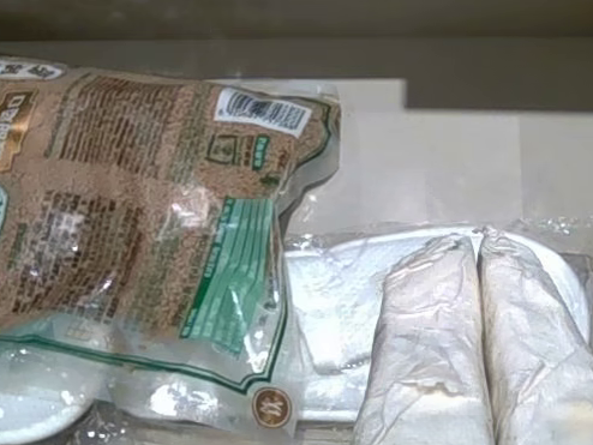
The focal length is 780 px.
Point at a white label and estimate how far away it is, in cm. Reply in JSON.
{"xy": [246, 108], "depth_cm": 44.4}
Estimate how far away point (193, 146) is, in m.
0.436
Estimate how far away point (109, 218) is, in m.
0.417
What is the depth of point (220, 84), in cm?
45.2
